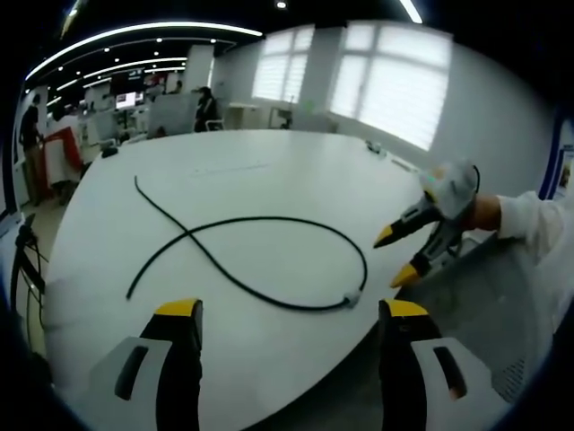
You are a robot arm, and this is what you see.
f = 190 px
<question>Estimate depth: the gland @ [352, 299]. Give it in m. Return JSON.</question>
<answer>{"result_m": 0.269}</answer>
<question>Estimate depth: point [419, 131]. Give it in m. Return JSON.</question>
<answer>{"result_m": 1.687}</answer>
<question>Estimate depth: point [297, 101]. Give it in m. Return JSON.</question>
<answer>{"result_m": 2.811}</answer>
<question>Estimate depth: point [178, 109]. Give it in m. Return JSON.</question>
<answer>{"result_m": 1.098}</answer>
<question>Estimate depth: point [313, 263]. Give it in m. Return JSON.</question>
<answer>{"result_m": 0.330}</answer>
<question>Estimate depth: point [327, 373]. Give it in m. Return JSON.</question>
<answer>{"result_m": 0.175}</answer>
